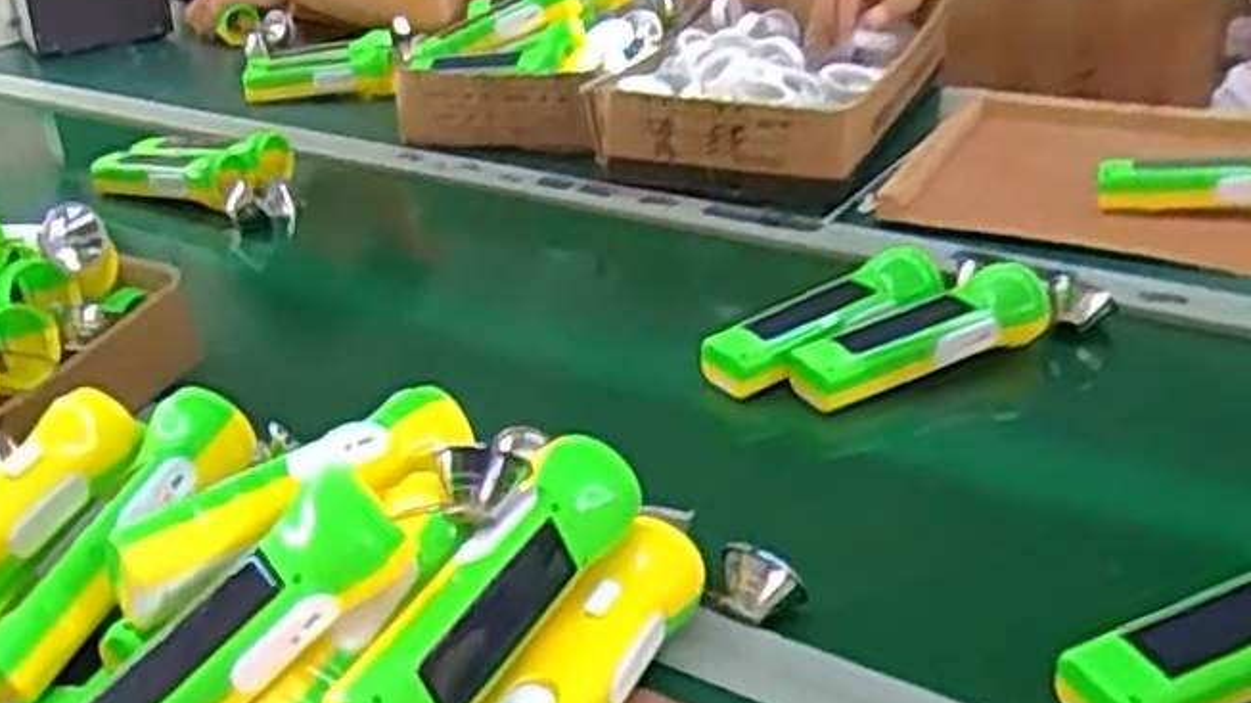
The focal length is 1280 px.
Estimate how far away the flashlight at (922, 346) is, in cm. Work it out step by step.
Edge pixels: (787, 380), (1049, 289)
Real size ≈ 16.9 cm
Size in pixels = sqrt((1049 - 787)^2 + (380 - 289)^2) = 277 px
Depth = focal length * real size / size in pixels = 1280 * 16.9 / 277 = 78.1 cm
